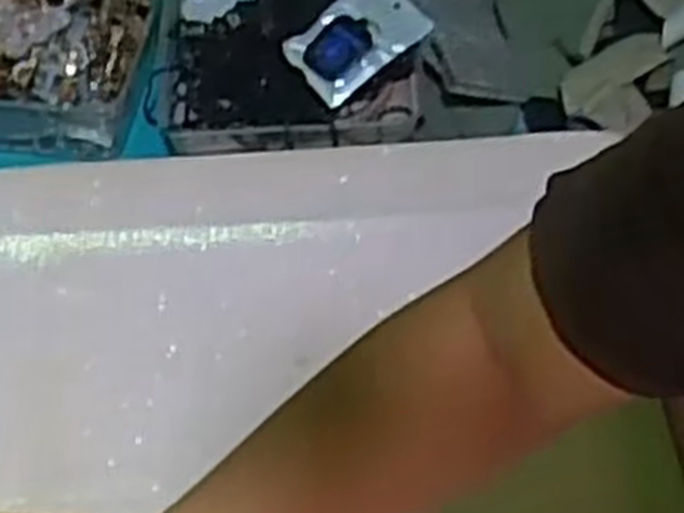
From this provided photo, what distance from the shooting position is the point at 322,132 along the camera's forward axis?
828 millimetres

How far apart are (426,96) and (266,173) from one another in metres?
0.199

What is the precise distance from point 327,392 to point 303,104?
0.427 m

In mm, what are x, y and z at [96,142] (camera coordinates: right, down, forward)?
(-186, -86, 876)

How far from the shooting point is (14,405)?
2.101ft

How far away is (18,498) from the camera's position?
0.617 metres

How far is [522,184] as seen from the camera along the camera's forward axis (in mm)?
704

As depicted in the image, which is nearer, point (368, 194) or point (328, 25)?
point (368, 194)

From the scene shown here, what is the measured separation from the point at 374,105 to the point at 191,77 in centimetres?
13.8

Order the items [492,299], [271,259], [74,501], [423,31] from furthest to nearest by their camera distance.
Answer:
[423,31], [271,259], [74,501], [492,299]

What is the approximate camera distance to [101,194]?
0.702 metres

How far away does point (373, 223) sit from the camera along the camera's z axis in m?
0.696

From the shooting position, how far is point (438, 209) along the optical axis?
700 millimetres

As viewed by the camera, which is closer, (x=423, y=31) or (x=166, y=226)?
(x=166, y=226)

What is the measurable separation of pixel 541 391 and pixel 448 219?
10.36 inches

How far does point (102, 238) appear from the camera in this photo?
68.6cm

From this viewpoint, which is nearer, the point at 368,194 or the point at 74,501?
the point at 74,501

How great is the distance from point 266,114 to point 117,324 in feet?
0.763

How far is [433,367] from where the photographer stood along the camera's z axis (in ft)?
1.436

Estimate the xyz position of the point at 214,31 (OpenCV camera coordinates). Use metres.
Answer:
(-0.100, -0.177, 0.911)

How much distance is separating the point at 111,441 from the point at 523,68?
17.78 inches

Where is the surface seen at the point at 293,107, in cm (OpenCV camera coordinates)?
(-3.5, -10.7, 83.8)

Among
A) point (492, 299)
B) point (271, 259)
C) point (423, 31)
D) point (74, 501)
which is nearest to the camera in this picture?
point (492, 299)
